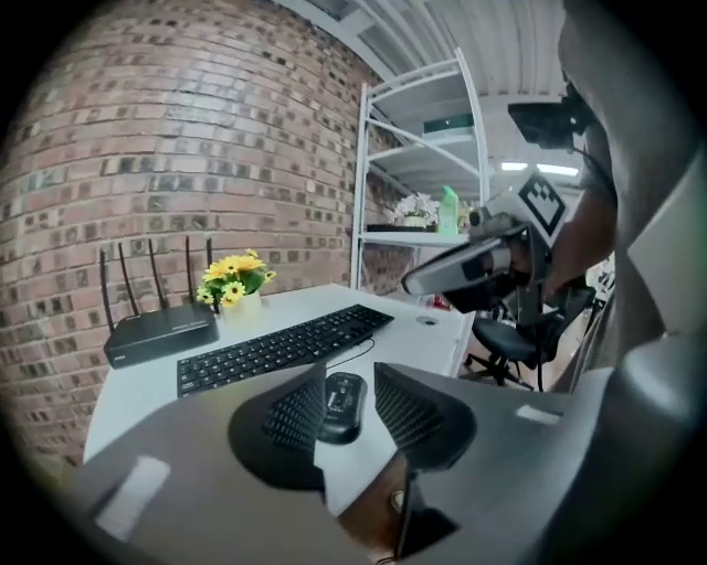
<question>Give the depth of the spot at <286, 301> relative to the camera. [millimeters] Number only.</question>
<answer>548</answer>
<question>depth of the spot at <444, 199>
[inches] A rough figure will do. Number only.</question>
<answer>25</answer>
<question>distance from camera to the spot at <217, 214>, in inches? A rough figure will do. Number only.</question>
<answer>16</answer>
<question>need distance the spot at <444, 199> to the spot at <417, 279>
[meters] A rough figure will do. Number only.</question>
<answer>0.69</answer>
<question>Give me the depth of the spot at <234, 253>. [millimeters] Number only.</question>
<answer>486</answer>
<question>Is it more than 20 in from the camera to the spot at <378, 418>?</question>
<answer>No.</answer>
